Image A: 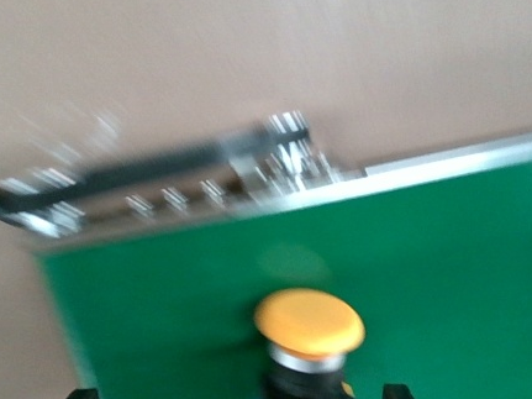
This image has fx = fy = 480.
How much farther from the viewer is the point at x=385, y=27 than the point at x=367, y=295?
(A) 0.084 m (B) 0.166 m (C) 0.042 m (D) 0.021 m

(C) 0.042 m

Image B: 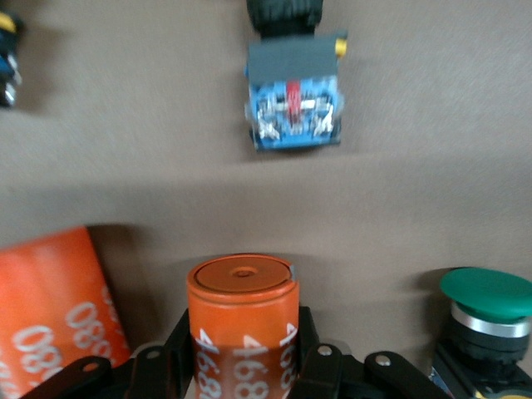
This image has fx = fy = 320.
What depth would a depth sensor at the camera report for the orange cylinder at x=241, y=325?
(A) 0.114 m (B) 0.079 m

(A) 0.114 m

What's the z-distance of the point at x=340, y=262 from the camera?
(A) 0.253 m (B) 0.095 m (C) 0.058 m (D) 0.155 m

(D) 0.155 m

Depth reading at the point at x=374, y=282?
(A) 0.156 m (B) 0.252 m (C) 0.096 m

(A) 0.156 m

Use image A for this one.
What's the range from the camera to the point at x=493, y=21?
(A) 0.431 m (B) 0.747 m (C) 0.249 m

(C) 0.249 m

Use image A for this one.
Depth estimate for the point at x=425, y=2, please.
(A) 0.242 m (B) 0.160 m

(A) 0.242 m

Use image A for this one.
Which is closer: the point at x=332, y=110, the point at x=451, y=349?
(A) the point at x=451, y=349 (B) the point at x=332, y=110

(A) the point at x=451, y=349

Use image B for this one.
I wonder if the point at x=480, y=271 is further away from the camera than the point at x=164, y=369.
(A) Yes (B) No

(A) Yes

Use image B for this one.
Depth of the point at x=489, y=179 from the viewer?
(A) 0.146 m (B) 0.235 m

(A) 0.146 m

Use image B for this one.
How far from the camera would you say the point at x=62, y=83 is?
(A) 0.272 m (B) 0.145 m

(B) 0.145 m

